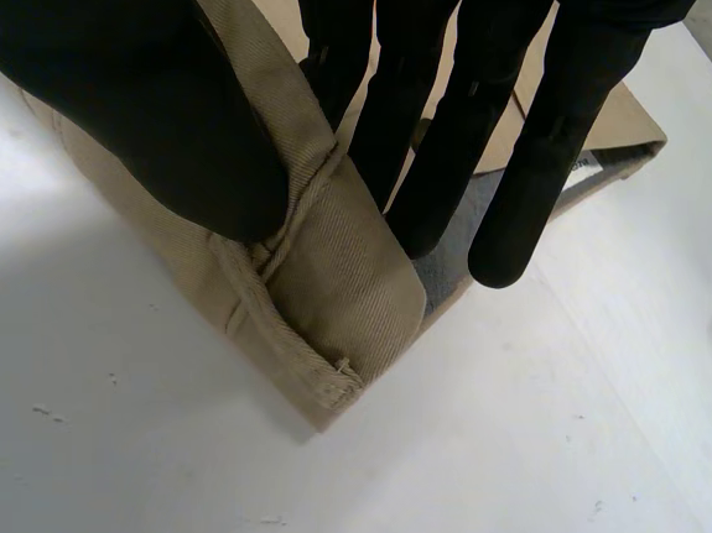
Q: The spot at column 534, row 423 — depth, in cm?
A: Somewhere near 19.2 cm.
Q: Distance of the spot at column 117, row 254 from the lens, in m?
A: Estimated at 0.137 m.
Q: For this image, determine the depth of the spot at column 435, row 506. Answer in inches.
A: 6.1 in or so.
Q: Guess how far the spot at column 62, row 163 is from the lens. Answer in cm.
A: The camera is 13.9 cm from the spot at column 62, row 163.
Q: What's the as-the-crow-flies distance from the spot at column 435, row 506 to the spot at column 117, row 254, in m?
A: Roughly 0.125 m.
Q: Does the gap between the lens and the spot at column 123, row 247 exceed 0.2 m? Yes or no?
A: No
